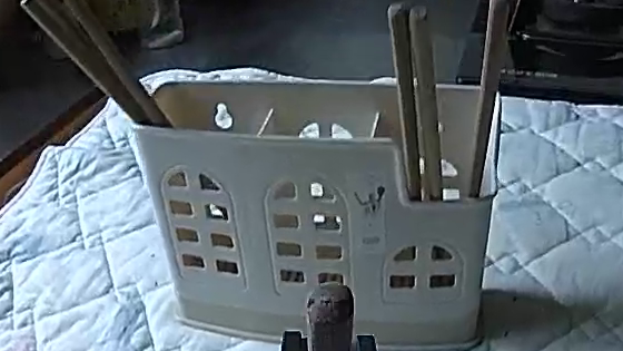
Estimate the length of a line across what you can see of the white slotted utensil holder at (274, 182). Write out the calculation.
Real size ≈ 18.2 cm
Edge pixels: (155, 207), (490, 219)
Size in pixels = √((490 − 155)² + (219 − 207)²) = 335 px
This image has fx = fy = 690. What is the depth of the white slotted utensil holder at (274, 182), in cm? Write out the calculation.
Distance = focal length × real size ÷ size in pixels = 690 × 18.2 ÷ 335 = 37.5 cm
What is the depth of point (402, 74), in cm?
25.7
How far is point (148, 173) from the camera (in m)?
0.368
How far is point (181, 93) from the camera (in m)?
0.396
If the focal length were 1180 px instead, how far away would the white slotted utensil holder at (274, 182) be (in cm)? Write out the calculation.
Distance = focal length × real size ÷ size in pixels = 1180 × 18.2 ÷ 335 = 64.1 cm
